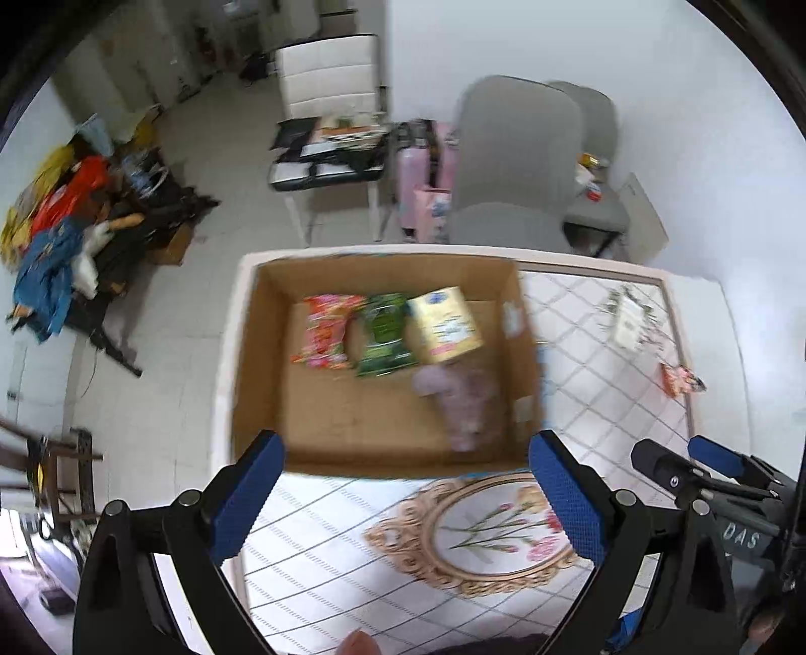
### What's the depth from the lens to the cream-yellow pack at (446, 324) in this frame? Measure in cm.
39.4

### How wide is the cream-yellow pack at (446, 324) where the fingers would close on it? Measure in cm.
7.2

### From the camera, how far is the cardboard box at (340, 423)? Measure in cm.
39.6

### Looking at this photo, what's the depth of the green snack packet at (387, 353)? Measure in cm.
38.7

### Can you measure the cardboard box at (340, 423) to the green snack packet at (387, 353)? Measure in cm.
11.5

